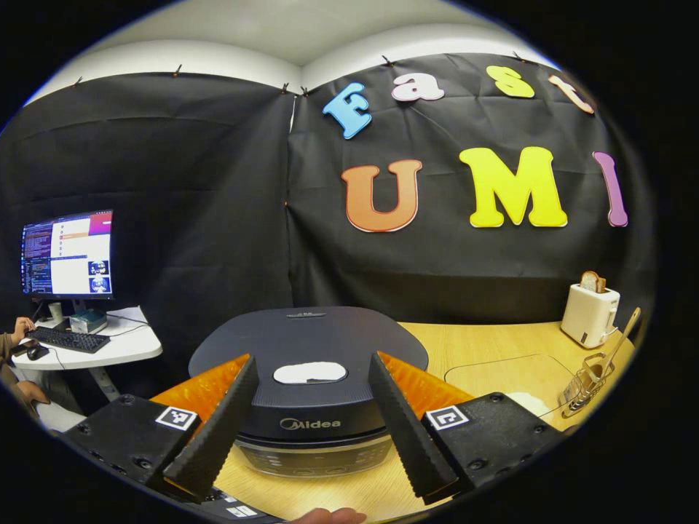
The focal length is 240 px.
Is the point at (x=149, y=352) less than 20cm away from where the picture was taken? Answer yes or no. No
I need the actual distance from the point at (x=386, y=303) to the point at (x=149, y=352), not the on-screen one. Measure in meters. 0.736m
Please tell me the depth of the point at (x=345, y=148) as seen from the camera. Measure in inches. Roughly 33.7in from the viewpoint.
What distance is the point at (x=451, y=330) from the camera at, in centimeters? The point at (x=451, y=330) sits about 62.6cm away.
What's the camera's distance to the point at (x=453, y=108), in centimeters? Roughly 58.6cm from the viewpoint.
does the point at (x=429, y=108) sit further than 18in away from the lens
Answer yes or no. Yes
